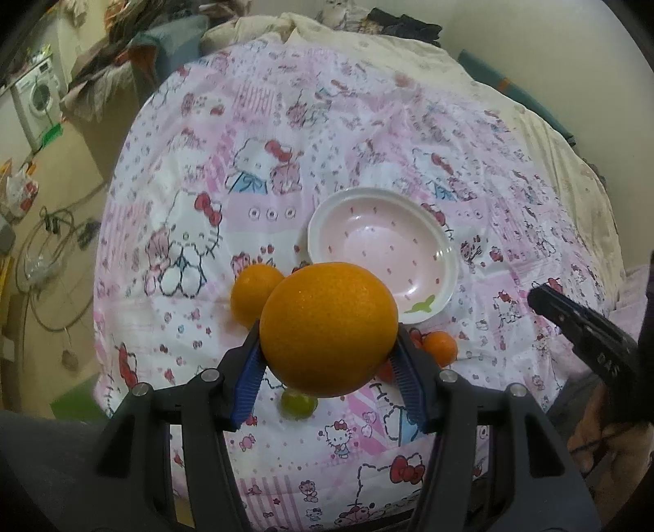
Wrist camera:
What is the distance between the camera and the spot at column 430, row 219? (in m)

The z-distance from the camera to the spot at column 430, row 219 is 0.343 metres.

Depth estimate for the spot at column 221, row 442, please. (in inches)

The spot at column 221, row 442 lies at roughly 1.9 inches from the camera.

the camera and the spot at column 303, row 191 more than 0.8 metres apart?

No.

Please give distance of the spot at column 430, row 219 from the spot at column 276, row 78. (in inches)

distance from the spot at column 430, row 219 to the spot at column 276, row 78 is roughly 18.7 inches

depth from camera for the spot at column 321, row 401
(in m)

Measured from the camera, the spot at column 321, row 401 is 0.215 metres away.

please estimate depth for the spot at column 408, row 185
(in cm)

Along the camera's viewing axis, the spot at column 408, row 185 is 39.1 centimetres out.

